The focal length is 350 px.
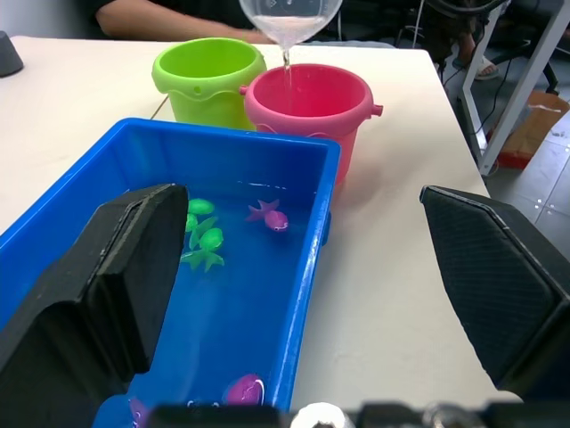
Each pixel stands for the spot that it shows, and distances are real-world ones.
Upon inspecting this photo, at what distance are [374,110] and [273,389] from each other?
24.1cm

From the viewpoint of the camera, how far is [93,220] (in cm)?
6.8

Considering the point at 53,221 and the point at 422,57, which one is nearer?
the point at 53,221

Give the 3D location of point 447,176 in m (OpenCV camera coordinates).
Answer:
(0.172, -0.038, 0.368)

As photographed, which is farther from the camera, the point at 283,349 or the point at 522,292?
the point at 283,349

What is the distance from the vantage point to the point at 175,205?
0.280 ft

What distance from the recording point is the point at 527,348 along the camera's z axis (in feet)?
0.20

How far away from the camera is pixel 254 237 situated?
0.958ft

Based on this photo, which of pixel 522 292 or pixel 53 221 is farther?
pixel 53 221

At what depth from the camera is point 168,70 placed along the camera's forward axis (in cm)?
37.7

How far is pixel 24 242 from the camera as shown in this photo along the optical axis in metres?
0.22

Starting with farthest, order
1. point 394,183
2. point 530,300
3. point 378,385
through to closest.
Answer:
point 394,183 > point 378,385 > point 530,300

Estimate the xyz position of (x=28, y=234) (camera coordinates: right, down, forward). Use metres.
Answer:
(-0.164, 0.014, 0.224)

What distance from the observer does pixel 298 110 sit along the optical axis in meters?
0.36

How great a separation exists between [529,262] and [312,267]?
0.14 m

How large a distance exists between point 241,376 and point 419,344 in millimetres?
121

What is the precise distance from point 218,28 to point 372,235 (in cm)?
76.1

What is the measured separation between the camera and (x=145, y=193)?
78 millimetres

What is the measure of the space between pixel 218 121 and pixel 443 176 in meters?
0.24

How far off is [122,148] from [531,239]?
0.30 meters

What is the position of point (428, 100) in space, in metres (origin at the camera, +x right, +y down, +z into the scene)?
(0.200, -0.155, 0.482)

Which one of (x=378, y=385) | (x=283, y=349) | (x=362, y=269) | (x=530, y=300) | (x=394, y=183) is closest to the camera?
(x=530, y=300)

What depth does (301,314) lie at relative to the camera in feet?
0.58
